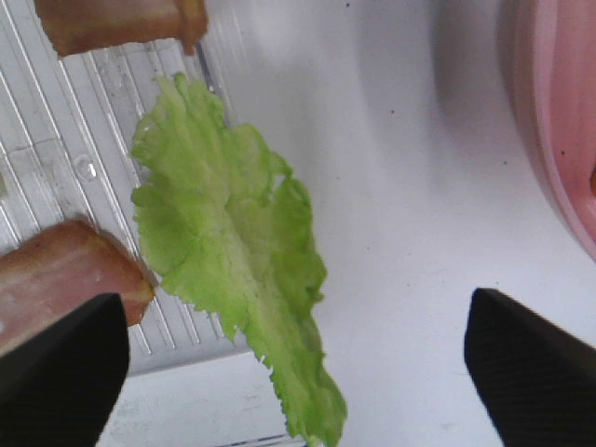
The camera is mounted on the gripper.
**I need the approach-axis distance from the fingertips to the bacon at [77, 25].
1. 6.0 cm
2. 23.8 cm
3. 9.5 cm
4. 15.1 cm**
1

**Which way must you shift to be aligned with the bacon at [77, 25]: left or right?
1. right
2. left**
2

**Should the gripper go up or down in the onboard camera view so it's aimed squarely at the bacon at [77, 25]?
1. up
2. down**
1

